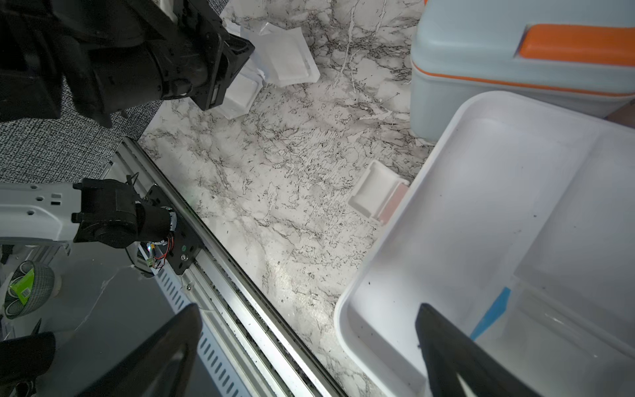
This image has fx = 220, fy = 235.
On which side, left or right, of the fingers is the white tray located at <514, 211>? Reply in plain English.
The side of the gripper that the white tray located at <514, 211> is on is the right.

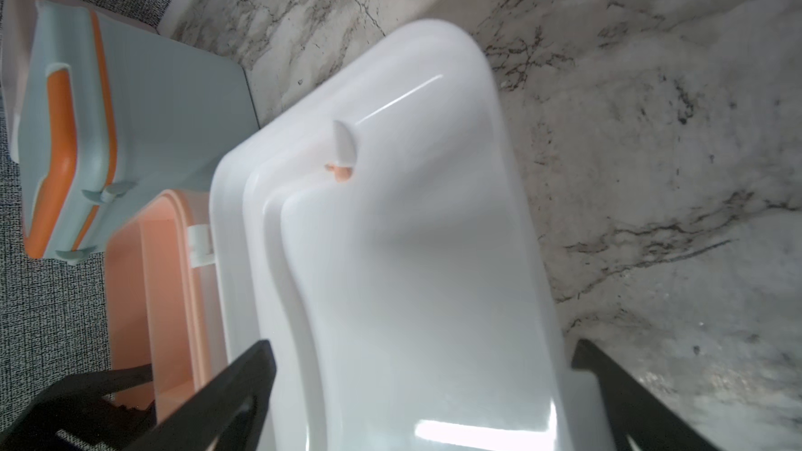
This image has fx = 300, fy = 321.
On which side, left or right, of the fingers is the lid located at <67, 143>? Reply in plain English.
The side of the gripper that the lid located at <67, 143> is on is the left.

